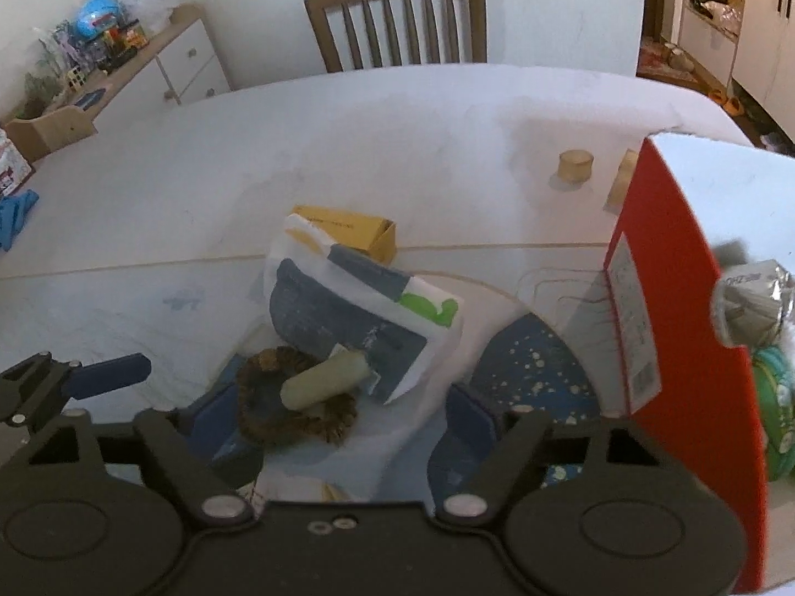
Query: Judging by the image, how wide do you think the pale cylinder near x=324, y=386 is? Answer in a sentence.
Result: My estimate is 1.9 cm.
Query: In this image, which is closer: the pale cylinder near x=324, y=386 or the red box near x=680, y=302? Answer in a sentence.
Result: The red box sits closer.
